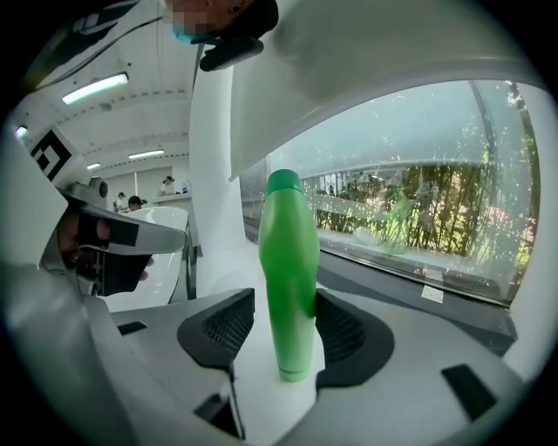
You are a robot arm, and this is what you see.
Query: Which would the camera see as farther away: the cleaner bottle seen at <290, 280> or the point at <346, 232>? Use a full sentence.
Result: Of the cleaner bottle seen at <290, 280> and the point at <346, 232>, the one sitting further away is the point at <346, 232>.
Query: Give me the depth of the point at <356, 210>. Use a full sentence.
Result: The distance between the lens and the point at <356, 210> is 0.502 m.
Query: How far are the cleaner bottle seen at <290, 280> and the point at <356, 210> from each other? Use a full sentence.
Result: The distance separating the cleaner bottle seen at <290, 280> and the point at <356, 210> is roughly 0.521 m.
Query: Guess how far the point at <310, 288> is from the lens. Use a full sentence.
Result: In this image, the depth of the point at <310, 288> is roughly 0.093 m.
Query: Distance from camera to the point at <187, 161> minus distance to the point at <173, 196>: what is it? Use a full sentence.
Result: The depth of the point at <187, 161> exceeds that of the point at <173, 196> by 3.256 m.
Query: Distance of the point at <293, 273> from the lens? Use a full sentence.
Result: The point at <293, 273> lies at roughly 0.089 m from the camera.
